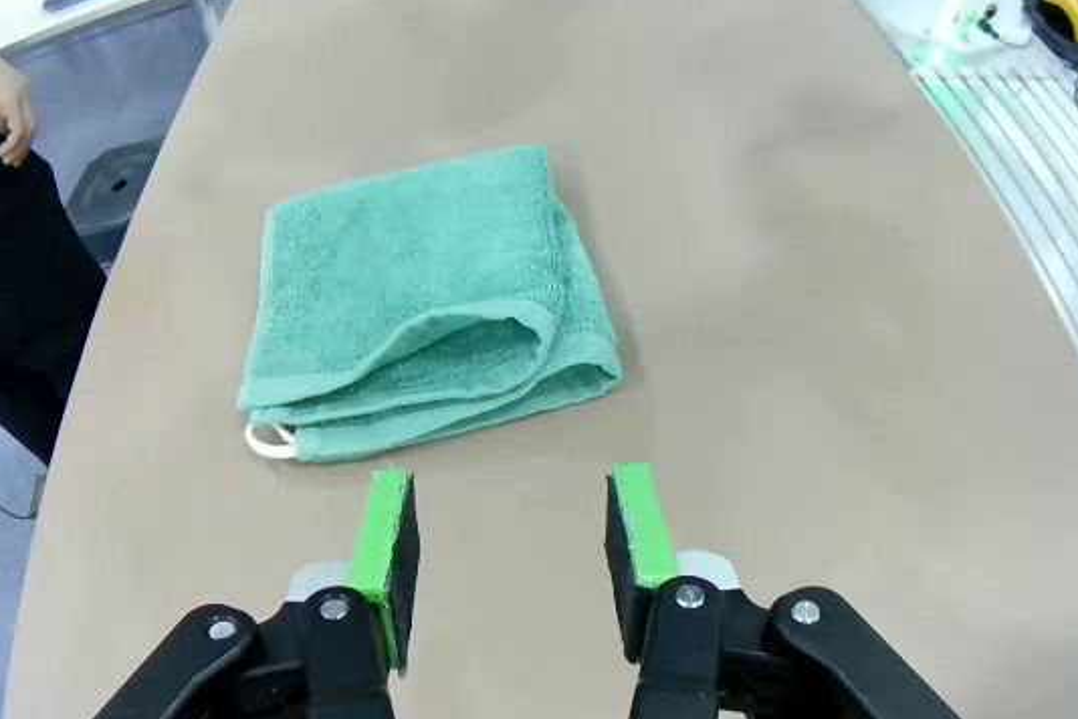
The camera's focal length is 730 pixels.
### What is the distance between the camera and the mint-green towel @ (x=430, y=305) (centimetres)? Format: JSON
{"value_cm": 39}

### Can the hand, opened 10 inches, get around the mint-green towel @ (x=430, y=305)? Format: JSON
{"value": true}

